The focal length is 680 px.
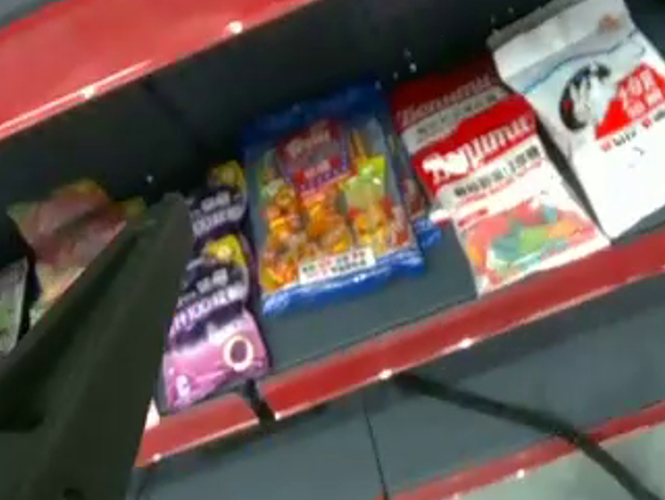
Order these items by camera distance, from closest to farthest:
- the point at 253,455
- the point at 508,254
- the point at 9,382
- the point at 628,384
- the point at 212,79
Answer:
the point at 9,382, the point at 508,254, the point at 212,79, the point at 628,384, the point at 253,455

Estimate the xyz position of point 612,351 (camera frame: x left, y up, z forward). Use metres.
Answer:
(-0.393, -0.143, 0.933)

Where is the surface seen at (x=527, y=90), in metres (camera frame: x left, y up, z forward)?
(-0.189, 0.154, 0.654)

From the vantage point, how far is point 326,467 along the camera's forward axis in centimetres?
101.2

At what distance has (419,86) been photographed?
0.764m

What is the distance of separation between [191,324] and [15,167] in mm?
280

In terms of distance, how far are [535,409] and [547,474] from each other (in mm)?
117

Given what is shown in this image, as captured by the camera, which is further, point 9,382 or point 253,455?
point 253,455

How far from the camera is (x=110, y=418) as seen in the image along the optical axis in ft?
0.314

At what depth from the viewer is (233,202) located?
0.764 m

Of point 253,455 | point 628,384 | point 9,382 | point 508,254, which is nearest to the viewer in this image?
point 9,382

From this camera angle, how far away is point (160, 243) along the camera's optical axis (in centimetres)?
11.4

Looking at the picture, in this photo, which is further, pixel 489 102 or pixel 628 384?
pixel 628 384

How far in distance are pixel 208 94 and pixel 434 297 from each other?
0.332 m

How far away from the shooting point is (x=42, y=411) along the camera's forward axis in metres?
0.087

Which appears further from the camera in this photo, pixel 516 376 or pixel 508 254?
pixel 516 376

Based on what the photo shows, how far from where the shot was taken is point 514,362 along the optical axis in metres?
0.975

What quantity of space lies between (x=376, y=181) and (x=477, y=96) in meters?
0.137

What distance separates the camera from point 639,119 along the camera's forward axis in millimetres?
611

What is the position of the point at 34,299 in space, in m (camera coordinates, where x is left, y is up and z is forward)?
(0.341, -0.058, 0.838)

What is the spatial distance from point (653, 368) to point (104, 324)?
37.25 inches

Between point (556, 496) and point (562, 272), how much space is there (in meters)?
0.502

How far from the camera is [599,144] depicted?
2.019ft
